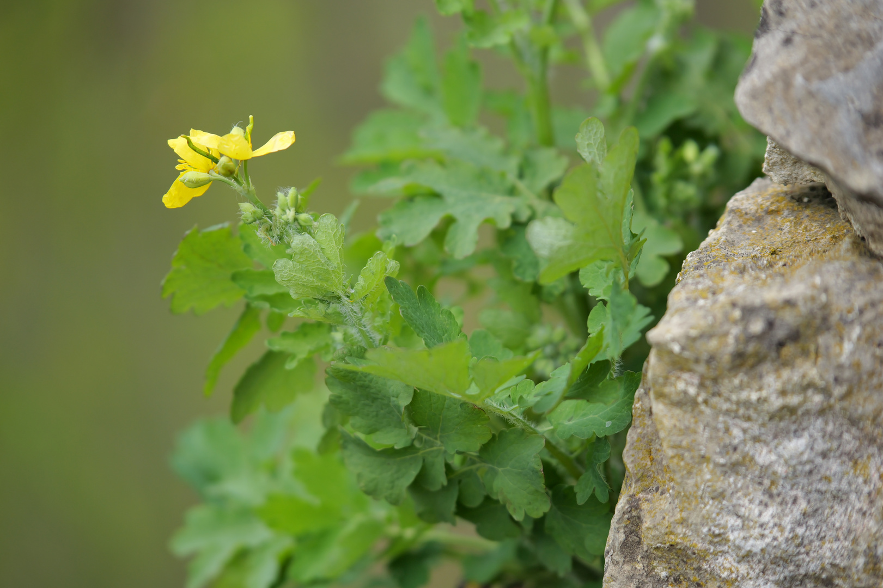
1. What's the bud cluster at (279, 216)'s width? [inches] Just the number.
0.5
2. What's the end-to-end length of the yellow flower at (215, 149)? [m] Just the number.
0.028
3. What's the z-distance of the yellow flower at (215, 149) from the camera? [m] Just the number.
0.160
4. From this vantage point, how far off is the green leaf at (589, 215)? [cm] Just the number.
15.2
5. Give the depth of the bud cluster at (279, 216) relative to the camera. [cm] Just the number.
16.1
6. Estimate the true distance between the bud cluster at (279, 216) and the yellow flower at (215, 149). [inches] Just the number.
0.7
